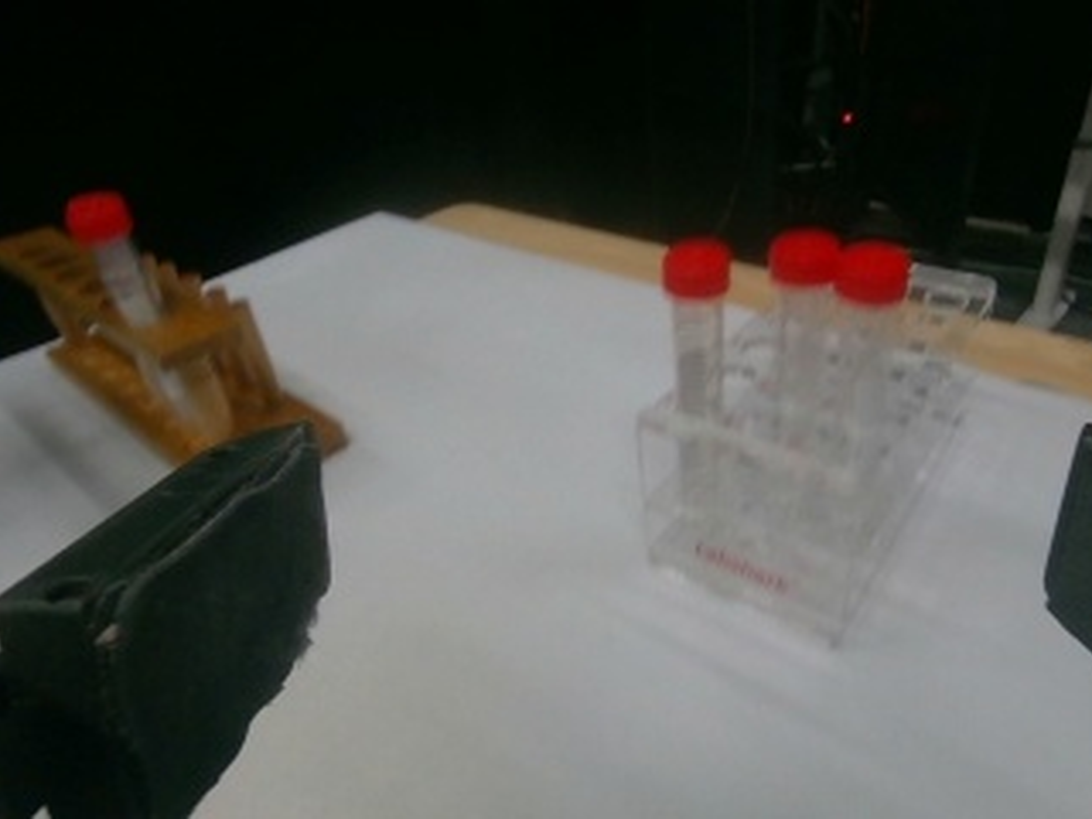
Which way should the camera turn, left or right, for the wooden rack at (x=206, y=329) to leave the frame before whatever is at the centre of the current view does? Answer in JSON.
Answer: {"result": "right"}
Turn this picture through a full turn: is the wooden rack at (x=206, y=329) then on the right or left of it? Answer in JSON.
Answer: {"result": "left"}
